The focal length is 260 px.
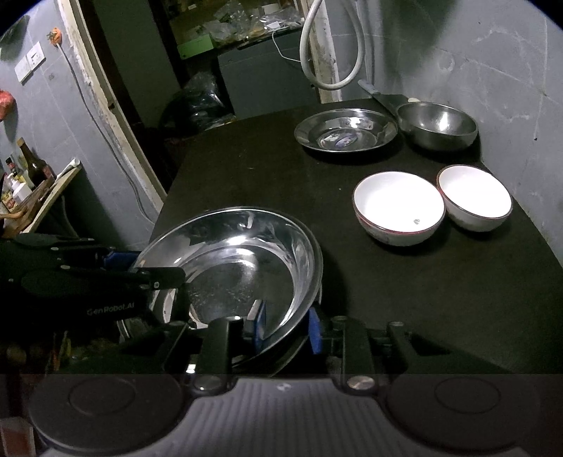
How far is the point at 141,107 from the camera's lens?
1.33 m

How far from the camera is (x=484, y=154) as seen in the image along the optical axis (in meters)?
0.28

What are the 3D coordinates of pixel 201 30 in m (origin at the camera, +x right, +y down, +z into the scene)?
(-0.623, -1.538, 1.359)

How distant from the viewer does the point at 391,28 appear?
1.297 feet

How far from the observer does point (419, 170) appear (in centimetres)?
30.3

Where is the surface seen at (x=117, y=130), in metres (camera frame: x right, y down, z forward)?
(-0.598, -0.393, 0.719)

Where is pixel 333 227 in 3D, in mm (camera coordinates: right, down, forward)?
(48, -15, 268)

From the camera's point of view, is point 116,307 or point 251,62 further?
point 251,62

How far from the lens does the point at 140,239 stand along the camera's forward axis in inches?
42.85

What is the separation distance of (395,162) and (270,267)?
234 mm

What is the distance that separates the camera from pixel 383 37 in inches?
17.73

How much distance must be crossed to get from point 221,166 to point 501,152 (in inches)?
16.65

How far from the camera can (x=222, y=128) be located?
0.52 metres

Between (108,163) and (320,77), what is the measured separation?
81.6 cm

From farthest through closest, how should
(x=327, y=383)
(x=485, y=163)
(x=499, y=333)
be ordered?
(x=485, y=163) → (x=499, y=333) → (x=327, y=383)

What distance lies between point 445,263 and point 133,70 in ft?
6.05

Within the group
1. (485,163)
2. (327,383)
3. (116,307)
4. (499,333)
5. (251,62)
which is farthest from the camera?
(251,62)

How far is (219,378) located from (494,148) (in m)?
0.39

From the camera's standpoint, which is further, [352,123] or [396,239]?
[352,123]

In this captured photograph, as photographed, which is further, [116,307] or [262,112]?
[262,112]

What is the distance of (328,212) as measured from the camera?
284mm

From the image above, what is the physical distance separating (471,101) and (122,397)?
0.45 metres

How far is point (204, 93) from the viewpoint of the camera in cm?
148.3
